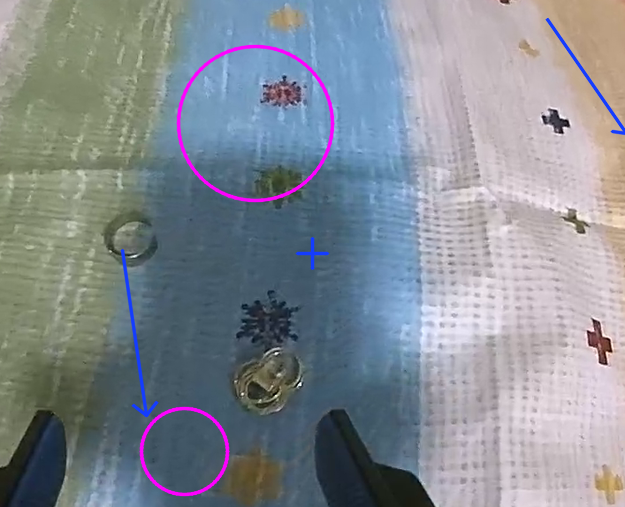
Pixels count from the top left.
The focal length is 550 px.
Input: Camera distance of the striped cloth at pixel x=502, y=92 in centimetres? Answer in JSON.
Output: {"answer_cm": 26.9}
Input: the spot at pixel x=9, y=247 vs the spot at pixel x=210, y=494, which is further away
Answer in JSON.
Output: {"answer": "spot at pixel x=9, y=247"}
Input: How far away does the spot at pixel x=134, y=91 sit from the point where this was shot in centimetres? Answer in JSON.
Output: {"answer_cm": 25.2}
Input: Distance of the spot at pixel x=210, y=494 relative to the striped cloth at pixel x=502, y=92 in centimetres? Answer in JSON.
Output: {"answer_cm": 23.7}
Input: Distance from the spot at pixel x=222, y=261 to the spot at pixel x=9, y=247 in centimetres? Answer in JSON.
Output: {"answer_cm": 9.3}
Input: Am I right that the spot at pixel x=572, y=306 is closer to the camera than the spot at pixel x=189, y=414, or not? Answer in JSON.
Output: {"answer": false}
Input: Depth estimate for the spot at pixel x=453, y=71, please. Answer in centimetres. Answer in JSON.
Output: {"answer_cm": 27.2}
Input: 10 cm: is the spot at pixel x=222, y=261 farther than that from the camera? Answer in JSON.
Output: {"answer": true}
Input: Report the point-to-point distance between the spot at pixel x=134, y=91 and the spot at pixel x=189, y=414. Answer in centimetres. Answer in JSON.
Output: {"answer_cm": 16.2}
